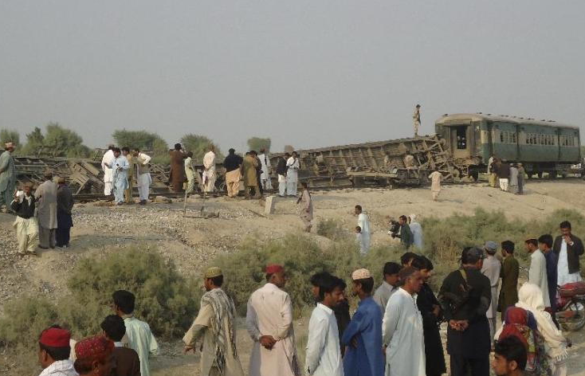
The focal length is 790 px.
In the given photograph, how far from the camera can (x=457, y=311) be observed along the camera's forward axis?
8091 mm

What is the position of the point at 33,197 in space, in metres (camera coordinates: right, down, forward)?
(-4.77, 0.17, 14.47)

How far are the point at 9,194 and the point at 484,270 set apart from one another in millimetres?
11177

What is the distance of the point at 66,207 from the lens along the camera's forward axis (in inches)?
595

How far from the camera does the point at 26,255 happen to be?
14911 millimetres

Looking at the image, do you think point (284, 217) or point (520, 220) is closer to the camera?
point (284, 217)

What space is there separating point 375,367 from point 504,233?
19587mm

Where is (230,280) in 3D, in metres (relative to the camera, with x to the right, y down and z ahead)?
(-1.22, 1.81, 15.57)

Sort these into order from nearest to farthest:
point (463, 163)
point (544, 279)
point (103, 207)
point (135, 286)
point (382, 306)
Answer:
point (382, 306) < point (544, 279) < point (135, 286) < point (103, 207) < point (463, 163)

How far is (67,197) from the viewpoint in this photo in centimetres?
1502

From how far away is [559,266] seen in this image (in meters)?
12.9

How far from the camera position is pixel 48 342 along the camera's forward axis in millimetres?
4736

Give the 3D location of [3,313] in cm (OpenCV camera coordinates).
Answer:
(-469, 204, 1275)

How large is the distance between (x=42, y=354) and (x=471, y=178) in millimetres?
35219

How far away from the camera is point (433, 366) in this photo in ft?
25.0

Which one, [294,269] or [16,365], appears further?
[294,269]

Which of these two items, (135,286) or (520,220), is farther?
(520,220)

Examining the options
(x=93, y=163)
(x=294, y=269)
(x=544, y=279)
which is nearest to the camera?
(x=544, y=279)

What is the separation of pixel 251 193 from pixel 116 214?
607cm

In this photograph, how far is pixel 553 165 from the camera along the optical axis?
147 ft

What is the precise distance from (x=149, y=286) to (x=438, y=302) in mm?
6432

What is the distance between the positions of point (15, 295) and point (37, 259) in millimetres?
1507

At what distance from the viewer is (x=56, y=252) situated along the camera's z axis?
49.6 ft
